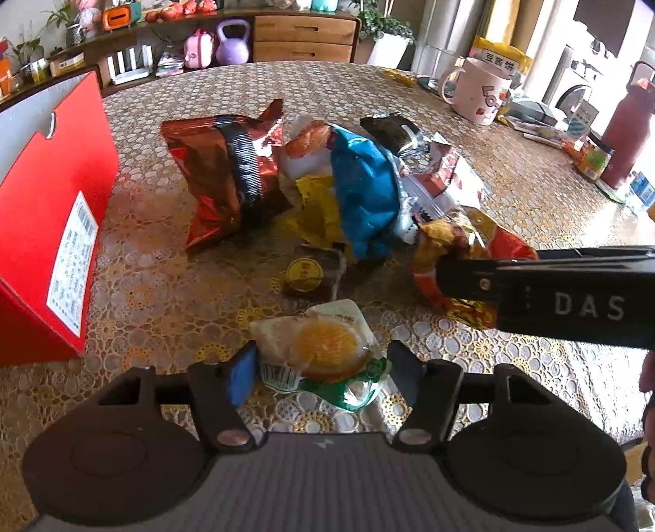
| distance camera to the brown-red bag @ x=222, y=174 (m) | 0.163 |
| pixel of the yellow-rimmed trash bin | not in this picture |
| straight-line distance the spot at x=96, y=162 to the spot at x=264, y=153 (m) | 0.153 |
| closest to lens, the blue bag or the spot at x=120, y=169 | blue bag |
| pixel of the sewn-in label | not in the image |
